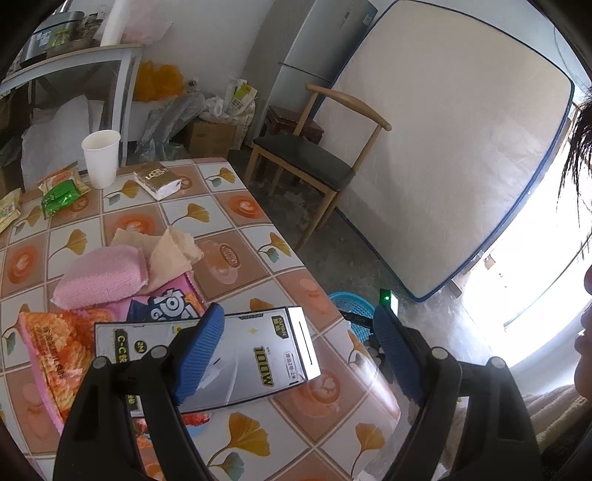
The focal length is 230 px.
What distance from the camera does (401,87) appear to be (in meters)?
1.01

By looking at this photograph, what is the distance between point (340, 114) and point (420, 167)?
27.08 inches

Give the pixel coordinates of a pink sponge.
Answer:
(100, 276)

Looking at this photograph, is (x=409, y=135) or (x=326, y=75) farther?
(x=326, y=75)

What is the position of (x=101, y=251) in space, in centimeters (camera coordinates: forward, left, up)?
(16.7, 19.6, -0.2)

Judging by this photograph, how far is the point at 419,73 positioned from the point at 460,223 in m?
0.93

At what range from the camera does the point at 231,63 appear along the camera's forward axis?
4.612 feet

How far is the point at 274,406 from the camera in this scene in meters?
0.18

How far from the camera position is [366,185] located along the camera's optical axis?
1328 millimetres

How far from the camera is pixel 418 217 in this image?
1121mm

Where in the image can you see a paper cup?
(101, 157)

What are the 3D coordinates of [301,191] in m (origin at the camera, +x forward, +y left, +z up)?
(1.496, -0.036, 0.388)

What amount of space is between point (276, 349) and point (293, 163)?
0.73 metres

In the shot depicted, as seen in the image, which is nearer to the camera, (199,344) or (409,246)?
(199,344)

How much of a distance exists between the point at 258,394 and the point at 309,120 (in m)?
1.57

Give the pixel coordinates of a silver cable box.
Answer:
(259, 355)

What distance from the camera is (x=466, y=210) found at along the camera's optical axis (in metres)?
0.92

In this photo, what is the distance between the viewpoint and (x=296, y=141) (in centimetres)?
96.7

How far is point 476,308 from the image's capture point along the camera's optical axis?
151.3cm

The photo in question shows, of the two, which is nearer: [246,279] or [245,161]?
[246,279]
